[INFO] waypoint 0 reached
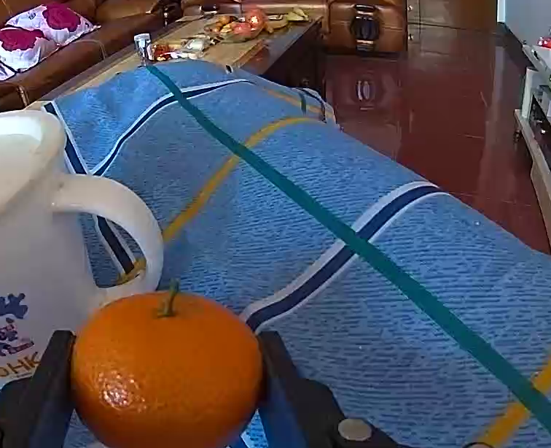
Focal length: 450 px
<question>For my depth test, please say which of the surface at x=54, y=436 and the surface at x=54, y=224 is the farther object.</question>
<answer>The surface at x=54, y=224</answer>
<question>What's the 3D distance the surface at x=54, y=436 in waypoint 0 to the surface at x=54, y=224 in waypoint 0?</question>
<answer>8.4 centimeters</answer>
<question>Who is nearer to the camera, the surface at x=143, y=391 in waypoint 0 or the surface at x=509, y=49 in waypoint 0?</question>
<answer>The surface at x=143, y=391 in waypoint 0</answer>
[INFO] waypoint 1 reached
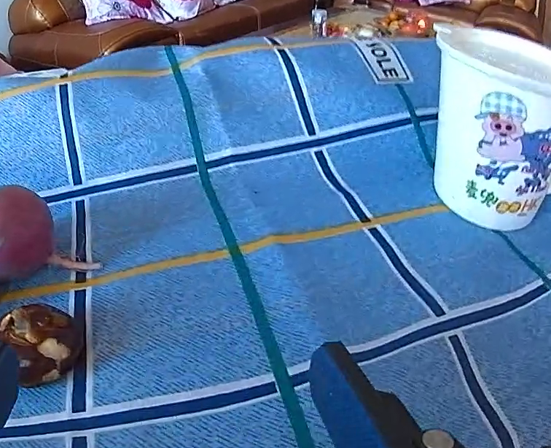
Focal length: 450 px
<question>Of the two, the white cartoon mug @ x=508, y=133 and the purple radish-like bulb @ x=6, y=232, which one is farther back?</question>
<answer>The white cartoon mug</answer>
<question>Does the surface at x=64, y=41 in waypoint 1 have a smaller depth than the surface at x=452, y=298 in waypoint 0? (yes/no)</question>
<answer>No</answer>
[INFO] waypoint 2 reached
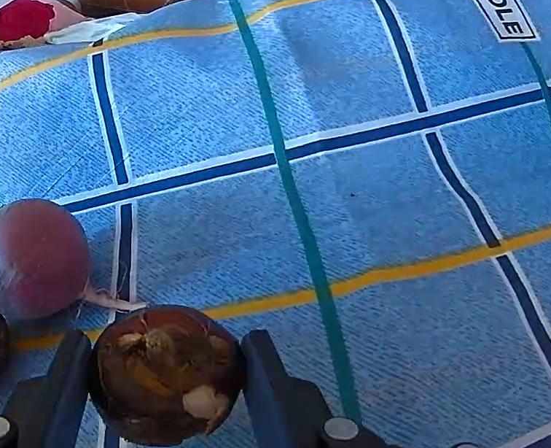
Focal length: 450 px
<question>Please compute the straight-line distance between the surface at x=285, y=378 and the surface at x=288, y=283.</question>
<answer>7.3 centimeters</answer>
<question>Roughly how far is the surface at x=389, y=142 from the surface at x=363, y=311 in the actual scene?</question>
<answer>9.3 centimeters</answer>
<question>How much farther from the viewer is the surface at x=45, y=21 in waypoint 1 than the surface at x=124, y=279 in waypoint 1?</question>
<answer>175.4 centimeters</answer>
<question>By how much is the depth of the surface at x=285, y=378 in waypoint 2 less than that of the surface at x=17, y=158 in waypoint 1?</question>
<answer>15.4 centimeters</answer>
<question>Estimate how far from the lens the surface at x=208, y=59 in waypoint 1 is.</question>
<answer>29.6 centimeters</answer>
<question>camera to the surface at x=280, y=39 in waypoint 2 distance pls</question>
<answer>21.3 centimeters</answer>
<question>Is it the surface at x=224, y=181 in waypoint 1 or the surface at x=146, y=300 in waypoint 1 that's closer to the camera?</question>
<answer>The surface at x=146, y=300 in waypoint 1</answer>
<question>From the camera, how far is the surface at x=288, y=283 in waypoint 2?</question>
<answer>17.1 centimeters</answer>
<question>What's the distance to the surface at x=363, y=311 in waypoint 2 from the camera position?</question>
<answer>15.8 centimeters</answer>
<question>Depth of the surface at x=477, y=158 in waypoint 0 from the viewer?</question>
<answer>184.0 centimeters</answer>
